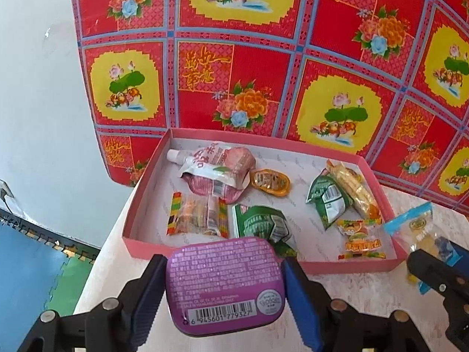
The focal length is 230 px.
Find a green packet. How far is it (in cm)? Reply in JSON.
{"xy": [257, 221], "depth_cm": 17.7}
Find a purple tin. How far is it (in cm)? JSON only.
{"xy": [227, 286], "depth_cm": 10.1}
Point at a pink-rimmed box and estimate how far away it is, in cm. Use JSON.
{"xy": [299, 160], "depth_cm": 30.0}
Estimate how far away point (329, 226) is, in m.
0.227
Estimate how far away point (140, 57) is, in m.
0.229
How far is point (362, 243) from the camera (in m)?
0.191
